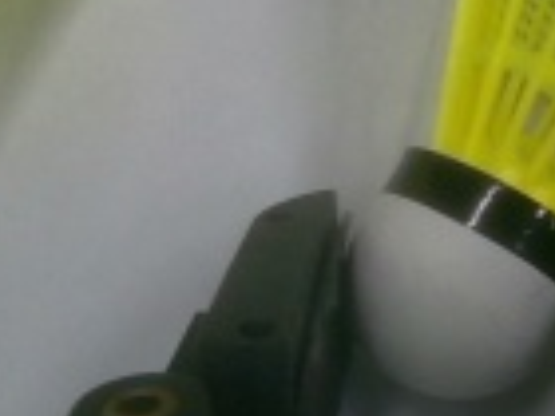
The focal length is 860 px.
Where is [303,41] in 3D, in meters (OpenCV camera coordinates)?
(0.004, -0.025, 0.132)

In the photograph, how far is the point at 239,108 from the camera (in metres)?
0.127

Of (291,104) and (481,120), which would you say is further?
(291,104)

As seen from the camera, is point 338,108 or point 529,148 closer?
point 529,148

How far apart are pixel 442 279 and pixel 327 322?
0.012 metres

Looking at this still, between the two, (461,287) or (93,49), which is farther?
(93,49)

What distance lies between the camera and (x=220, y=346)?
7.0 centimetres

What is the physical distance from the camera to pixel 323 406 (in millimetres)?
79

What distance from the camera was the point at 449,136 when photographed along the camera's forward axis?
0.090 m

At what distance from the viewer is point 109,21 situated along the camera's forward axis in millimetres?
135

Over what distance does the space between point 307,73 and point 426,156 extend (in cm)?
4.6

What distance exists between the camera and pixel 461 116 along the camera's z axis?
89 mm

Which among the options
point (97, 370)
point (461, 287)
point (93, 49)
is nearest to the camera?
point (461, 287)

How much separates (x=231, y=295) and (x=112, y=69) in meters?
0.063

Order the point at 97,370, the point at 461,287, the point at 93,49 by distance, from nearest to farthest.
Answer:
the point at 461,287 → the point at 97,370 → the point at 93,49

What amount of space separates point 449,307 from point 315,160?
0.147 feet

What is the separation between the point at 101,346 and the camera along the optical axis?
0.112 m

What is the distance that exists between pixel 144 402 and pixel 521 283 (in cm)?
3.7

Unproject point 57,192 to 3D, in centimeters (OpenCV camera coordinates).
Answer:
(-2.9, -0.2, 12.2)

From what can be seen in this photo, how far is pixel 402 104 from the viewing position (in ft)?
0.416

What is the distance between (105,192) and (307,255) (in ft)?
0.151

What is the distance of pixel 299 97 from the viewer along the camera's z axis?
0.419 feet

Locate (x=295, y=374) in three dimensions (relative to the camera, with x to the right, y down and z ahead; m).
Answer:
(0.002, 0.013, 0.069)
